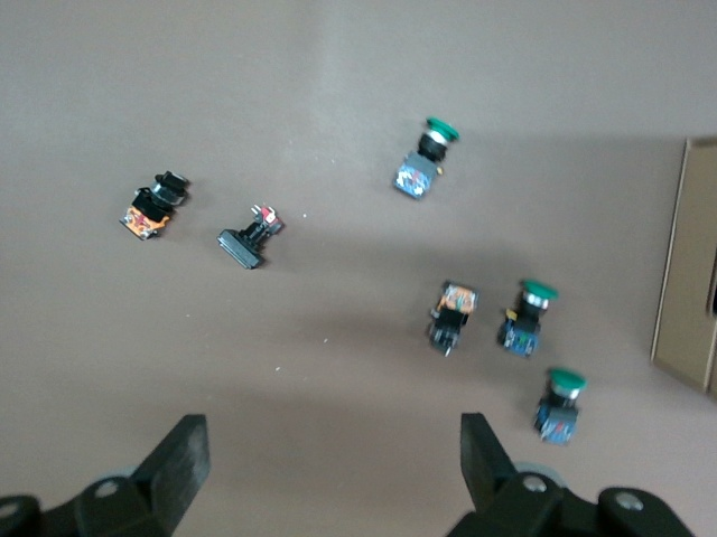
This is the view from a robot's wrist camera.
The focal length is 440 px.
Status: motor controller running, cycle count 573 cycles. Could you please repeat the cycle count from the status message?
573 cycles.

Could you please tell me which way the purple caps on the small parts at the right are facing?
Those caps are actually green, not purple.

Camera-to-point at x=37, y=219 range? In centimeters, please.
49.4

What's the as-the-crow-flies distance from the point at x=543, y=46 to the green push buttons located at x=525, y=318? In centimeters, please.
28.3

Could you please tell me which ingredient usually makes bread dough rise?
Usually yeast.

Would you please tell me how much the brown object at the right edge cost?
Sorry, I can't tell from a photo.

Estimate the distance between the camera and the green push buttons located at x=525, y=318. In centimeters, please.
47.2

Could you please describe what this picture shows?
Several small switch-like electrical parts, some with green caps, lie scattered on a plain greyish-beige surface, with dark gripper fingers at the bottom and part of a brown box-like object at the right edge.

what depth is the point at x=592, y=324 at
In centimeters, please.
48.9

